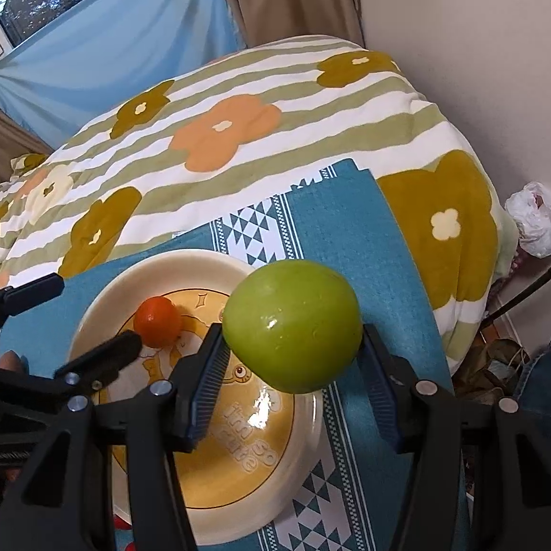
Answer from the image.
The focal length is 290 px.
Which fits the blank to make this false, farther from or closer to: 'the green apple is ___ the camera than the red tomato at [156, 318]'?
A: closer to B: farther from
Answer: B
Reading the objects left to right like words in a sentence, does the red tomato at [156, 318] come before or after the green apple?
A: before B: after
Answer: A
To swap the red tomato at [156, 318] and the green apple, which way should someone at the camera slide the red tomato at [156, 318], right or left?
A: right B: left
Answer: A
